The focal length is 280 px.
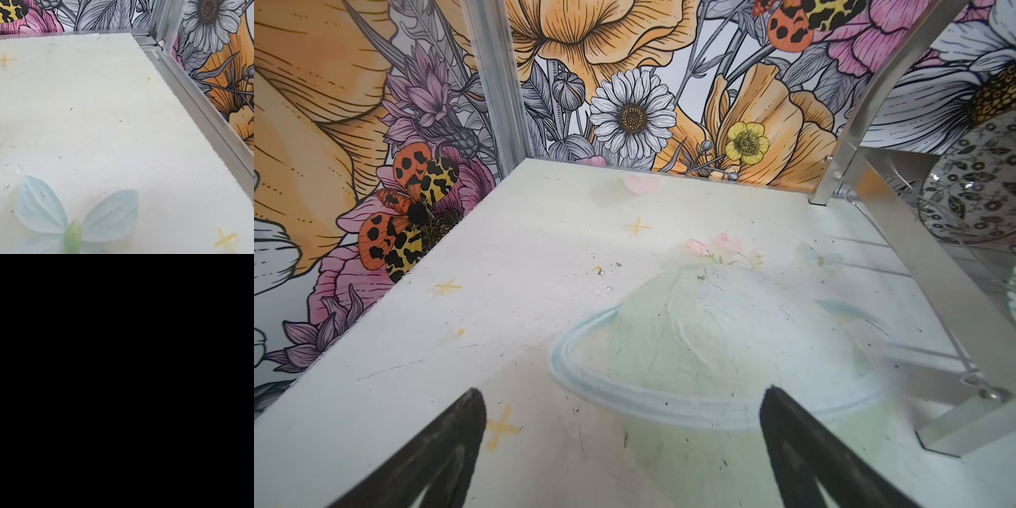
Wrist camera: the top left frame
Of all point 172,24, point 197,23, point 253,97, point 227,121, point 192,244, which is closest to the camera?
point 192,244

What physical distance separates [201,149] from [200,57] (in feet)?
0.64

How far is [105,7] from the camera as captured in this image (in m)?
0.45

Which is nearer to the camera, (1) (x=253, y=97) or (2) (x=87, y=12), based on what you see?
(1) (x=253, y=97)

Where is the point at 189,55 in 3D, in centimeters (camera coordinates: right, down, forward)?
(10.0, -11.1, 47.4)

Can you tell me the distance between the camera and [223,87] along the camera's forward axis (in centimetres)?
41.8

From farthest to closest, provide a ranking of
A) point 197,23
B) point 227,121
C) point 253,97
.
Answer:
point 197,23, point 227,121, point 253,97

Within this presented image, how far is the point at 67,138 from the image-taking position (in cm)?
27.4

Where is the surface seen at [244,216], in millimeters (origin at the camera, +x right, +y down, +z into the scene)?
(99, 72, 261)

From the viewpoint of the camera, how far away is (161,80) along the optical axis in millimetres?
375

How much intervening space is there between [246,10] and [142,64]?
0.463ft

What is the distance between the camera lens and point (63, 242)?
0.21m

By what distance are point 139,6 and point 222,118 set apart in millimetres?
228

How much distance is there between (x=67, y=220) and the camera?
0.22m

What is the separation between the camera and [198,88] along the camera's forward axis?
0.43m

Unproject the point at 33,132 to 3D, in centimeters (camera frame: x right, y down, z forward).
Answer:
(-9.6, 0.6, 27.0)

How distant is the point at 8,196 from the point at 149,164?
0.13m

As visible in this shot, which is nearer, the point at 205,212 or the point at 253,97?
the point at 205,212

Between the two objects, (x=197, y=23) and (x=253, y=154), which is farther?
(x=197, y=23)

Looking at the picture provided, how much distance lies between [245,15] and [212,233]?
0.26m

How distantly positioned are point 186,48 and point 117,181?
0.981ft

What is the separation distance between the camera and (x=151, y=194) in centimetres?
25.3

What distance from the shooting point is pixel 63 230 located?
21.3 centimetres
